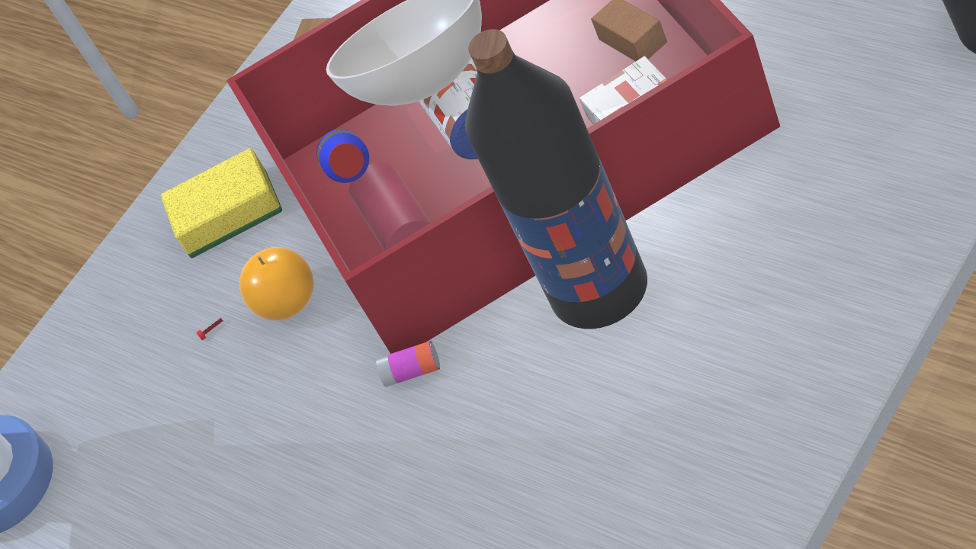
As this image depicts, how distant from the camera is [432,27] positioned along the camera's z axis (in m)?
1.784

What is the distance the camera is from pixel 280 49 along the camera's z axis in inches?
69.93

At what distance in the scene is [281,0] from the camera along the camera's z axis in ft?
11.507

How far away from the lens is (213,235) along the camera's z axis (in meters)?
1.809

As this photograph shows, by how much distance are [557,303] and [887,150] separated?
0.315 m

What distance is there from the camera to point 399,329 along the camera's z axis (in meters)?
1.643

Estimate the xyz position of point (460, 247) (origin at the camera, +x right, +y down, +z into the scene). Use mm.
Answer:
(-24, -23, 1610)

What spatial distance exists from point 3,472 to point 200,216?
0.993 feet

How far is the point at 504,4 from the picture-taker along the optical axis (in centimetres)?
185.4

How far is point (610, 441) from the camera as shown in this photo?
1.546 meters

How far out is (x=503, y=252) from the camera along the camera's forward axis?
1.637 meters

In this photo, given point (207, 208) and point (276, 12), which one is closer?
point (207, 208)

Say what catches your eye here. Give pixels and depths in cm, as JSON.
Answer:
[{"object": "cylinder", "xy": [386, 204], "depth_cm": 170.9}, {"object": "sponge", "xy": [220, 203], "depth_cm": 180.2}]

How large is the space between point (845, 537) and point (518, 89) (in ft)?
4.117

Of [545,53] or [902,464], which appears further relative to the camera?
[902,464]

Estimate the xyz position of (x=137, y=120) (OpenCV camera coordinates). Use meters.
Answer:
(-0.633, -0.278, 3.432)

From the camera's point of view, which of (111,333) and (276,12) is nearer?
(111,333)

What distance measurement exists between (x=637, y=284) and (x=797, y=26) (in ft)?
1.055
